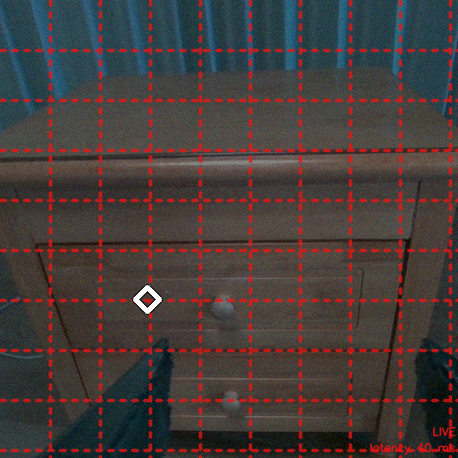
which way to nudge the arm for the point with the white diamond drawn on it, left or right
Left, I think.
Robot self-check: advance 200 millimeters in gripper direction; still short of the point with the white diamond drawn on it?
yes
